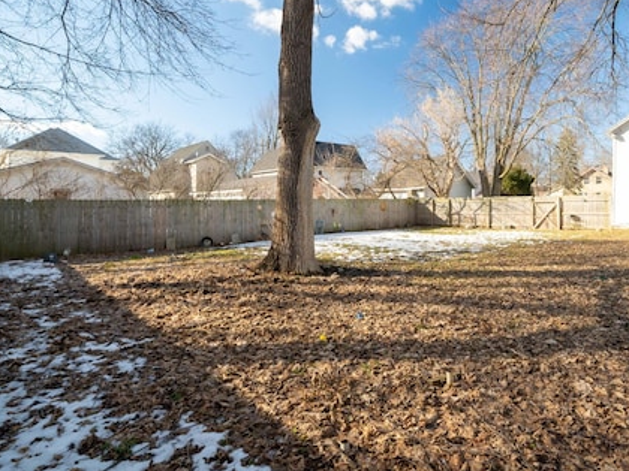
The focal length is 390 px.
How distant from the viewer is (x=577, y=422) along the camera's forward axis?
7.25ft

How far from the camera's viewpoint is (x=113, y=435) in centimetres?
255

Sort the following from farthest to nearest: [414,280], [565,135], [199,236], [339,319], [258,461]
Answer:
[565,135]
[199,236]
[414,280]
[339,319]
[258,461]

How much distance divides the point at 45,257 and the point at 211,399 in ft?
30.5

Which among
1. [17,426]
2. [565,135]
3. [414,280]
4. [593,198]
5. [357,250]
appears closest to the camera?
[17,426]

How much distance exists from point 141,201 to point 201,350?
30.6 ft

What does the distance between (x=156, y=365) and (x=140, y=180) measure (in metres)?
23.7

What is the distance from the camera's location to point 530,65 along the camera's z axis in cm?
554

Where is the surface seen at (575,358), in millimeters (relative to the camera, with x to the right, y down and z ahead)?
(2184, 1021, 3081)

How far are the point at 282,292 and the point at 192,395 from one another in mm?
2901

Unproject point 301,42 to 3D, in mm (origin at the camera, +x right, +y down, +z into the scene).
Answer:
(-176, -3200, 6325)

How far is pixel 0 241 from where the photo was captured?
34.1 feet

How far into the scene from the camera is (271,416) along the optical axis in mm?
2601

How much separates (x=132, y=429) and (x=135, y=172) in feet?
85.7

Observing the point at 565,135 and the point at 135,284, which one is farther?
the point at 565,135

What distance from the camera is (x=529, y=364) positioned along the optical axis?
3047 millimetres

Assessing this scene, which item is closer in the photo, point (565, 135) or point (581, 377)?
point (581, 377)

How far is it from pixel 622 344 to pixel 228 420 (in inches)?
132

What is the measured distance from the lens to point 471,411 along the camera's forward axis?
7.98ft

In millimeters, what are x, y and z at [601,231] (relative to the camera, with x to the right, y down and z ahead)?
(12092, -173, 15007)

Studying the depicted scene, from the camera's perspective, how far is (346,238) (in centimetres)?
1465

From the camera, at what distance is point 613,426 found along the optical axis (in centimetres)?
213

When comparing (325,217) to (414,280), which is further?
(325,217)
